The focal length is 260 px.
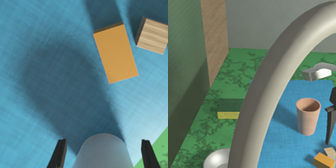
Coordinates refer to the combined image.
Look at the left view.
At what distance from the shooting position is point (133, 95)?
0.914 ft

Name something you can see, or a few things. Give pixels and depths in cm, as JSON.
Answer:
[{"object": "block", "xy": [115, 52], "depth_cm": 23.8}, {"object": "cube", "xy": [153, 35], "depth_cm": 22.9}, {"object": "cup", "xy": [102, 167], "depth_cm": 22.5}]

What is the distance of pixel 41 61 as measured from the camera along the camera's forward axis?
0.276 metres

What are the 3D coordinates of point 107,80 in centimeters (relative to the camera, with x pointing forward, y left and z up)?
(27.6, -2.6, 0.3)

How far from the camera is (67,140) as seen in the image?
30.6 cm

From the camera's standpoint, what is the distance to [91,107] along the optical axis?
28.8 cm

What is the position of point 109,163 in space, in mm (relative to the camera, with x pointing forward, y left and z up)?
(231, -23, -73)

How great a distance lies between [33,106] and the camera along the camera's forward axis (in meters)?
0.295

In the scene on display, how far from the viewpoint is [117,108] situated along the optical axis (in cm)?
28.6

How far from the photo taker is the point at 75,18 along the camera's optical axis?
0.844ft

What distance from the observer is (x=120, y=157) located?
25.0 centimetres
